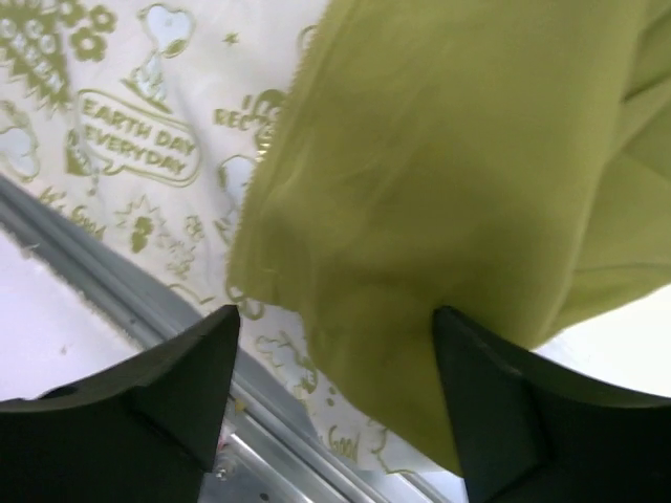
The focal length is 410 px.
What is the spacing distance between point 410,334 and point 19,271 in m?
0.263

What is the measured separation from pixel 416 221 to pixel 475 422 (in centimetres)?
6.8

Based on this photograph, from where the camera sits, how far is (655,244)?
15.0 cm

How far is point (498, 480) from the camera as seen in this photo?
0.302 feet

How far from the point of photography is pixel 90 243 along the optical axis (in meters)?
0.259

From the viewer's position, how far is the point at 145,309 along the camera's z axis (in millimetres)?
257

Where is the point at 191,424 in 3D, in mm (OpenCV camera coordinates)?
(-38, 42, 102)

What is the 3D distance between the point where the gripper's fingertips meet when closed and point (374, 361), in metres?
0.029

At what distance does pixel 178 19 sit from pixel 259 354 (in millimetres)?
181

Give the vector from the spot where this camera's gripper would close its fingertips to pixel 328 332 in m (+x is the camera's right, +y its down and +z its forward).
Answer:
(-0.003, 0.009, 0.019)

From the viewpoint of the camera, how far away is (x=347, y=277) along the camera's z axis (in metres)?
0.158

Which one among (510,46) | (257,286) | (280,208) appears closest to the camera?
(510,46)

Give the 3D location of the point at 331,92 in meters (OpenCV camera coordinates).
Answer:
(-0.005, -0.066, 0.167)

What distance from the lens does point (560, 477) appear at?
0.219 feet

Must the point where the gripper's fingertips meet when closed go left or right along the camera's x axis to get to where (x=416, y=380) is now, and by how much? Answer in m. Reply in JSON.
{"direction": "right", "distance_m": 0.031}

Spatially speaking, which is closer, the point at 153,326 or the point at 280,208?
the point at 280,208

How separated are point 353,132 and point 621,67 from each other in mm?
91

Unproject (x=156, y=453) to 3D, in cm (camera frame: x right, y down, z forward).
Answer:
(-3.8, 4.0, 8.3)

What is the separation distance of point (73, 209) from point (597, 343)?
0.290 meters

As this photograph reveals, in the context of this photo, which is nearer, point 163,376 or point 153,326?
point 163,376

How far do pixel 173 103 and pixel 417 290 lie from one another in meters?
0.161

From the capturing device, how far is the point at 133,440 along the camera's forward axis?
0.242 feet

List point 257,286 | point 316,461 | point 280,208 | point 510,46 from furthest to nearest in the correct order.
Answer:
point 316,461, point 257,286, point 280,208, point 510,46

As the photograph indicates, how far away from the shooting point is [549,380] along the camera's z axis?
0.263 feet

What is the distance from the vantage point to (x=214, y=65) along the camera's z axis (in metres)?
0.202

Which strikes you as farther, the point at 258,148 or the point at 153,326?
the point at 153,326

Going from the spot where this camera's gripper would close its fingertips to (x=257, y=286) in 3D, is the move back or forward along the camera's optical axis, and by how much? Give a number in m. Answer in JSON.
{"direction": "forward", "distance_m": 0.052}
